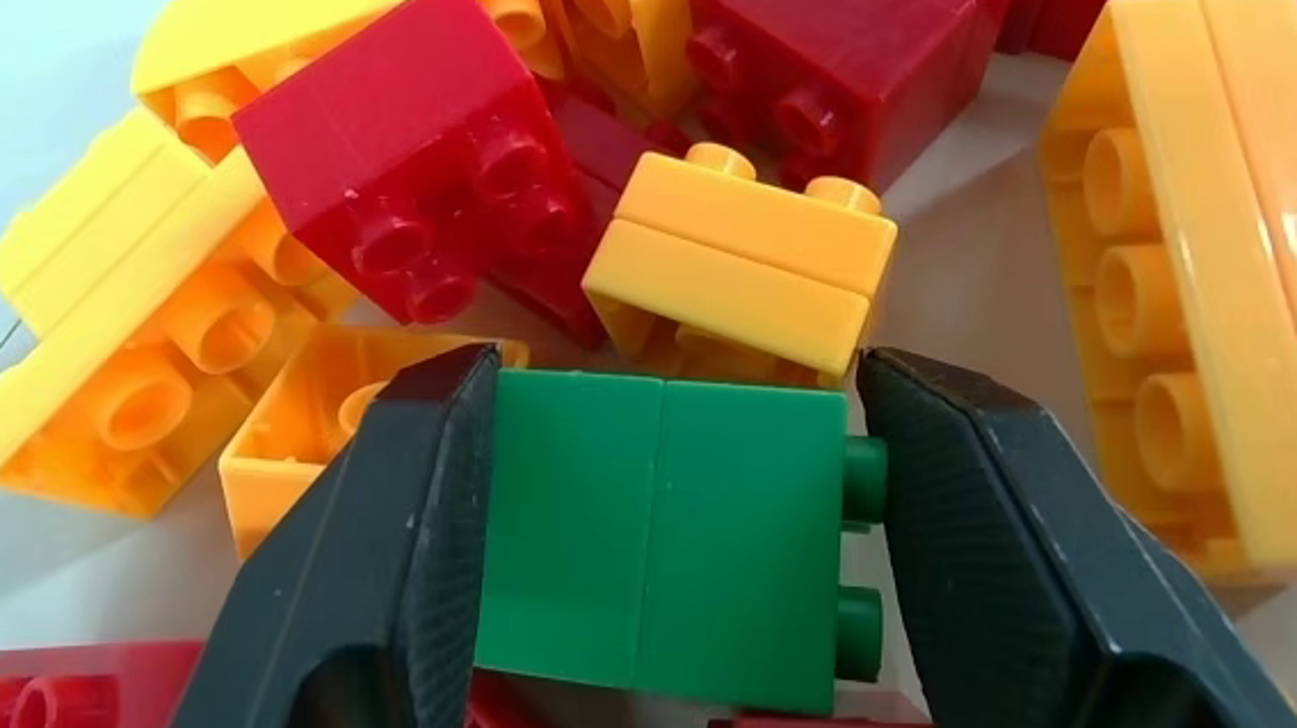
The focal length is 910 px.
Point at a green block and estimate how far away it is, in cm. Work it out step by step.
Location: (667, 537)
Endpoints: (673, 695), (698, 383)
Size in pixels = √((698 − 673)² + (695 − 383)²) = 313 px
Real size ≈ 3.1 cm
Depth = focal length × real size / size in pixels = 910 × 3.1 / 313 = 9.0 cm
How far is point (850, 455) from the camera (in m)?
0.09
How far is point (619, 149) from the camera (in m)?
0.12
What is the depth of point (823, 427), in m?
0.09
